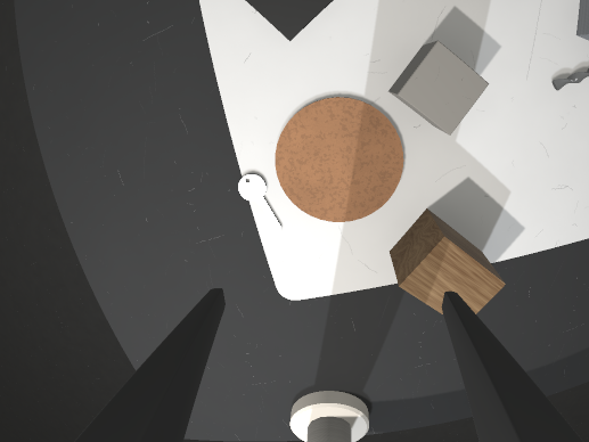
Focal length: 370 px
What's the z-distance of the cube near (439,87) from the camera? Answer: 20.4 centimetres, roughly.
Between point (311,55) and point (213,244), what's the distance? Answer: Straight line: 17.5 centimetres.
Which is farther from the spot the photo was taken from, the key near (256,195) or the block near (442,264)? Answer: Probably the key.
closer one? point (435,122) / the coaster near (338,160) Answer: Point (435,122) sits closer.
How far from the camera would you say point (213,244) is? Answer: About 31.4 centimetres.
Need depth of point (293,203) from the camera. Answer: Roughly 28.6 centimetres.
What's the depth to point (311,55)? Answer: About 24.5 centimetres.
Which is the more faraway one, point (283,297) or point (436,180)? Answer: Point (283,297) sits farther back.
